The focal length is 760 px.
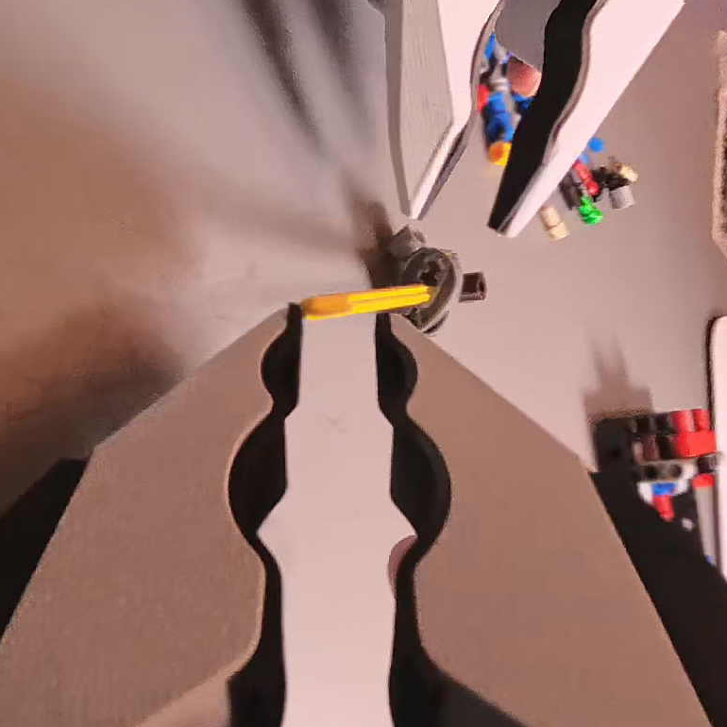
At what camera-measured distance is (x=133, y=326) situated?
0.147 meters

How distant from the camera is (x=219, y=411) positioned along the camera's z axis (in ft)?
0.341

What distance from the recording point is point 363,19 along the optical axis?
0.221 m

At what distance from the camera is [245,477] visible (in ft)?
0.315

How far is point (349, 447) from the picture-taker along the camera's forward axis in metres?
0.183

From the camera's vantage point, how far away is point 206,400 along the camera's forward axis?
4.18 inches

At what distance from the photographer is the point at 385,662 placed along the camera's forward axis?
177mm
